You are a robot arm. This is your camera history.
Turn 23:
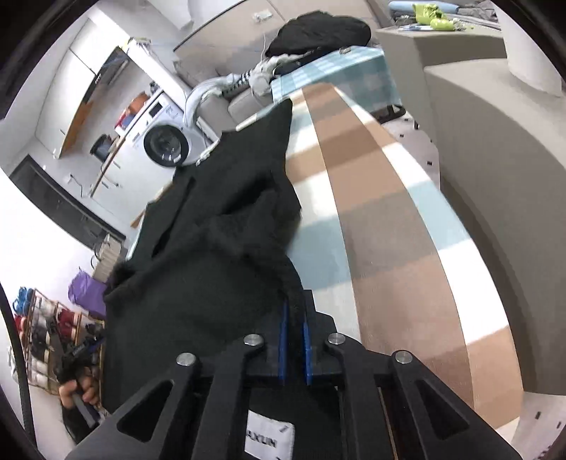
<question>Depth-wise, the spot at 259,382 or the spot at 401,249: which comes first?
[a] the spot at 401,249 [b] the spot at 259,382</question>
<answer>b</answer>
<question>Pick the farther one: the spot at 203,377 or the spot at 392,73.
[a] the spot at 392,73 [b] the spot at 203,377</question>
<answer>a</answer>
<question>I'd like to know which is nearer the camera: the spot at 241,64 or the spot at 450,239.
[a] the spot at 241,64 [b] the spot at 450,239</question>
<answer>b</answer>
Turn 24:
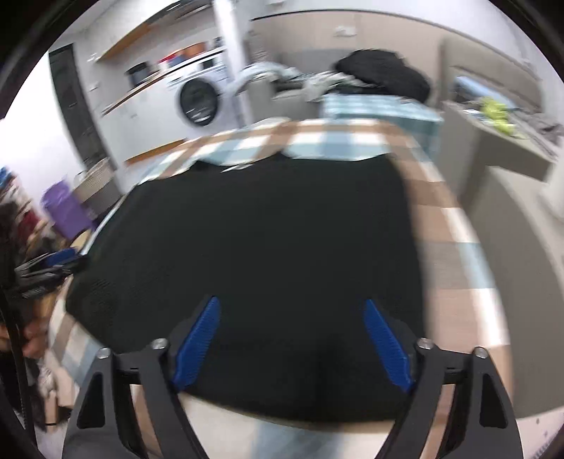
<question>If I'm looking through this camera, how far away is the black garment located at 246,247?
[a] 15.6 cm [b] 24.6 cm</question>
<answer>b</answer>
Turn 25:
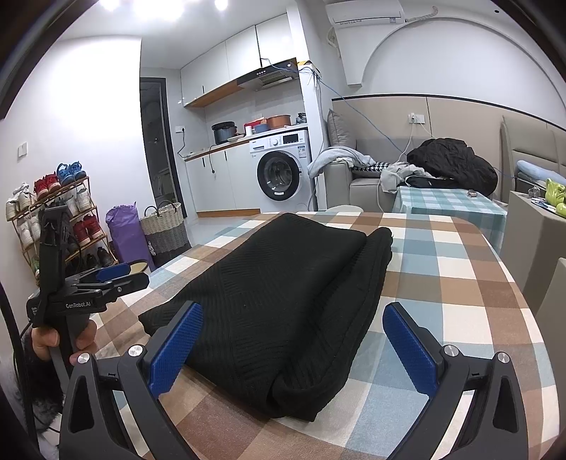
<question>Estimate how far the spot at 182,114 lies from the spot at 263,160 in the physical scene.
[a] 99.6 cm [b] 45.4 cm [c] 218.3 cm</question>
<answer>c</answer>
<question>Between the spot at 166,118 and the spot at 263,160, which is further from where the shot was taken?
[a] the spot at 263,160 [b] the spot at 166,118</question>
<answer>b</answer>
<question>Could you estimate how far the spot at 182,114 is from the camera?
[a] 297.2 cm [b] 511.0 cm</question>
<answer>a</answer>
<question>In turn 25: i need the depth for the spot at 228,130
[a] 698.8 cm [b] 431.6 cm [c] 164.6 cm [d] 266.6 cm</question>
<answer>d</answer>
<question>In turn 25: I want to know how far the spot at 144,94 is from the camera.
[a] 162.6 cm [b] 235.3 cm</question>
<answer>b</answer>
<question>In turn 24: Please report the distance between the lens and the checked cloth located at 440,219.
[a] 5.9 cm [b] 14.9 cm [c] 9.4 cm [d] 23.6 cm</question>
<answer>d</answer>
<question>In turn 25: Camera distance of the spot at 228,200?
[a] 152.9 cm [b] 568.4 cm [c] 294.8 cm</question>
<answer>c</answer>
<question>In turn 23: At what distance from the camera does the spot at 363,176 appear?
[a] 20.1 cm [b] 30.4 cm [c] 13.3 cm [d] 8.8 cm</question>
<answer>a</answer>
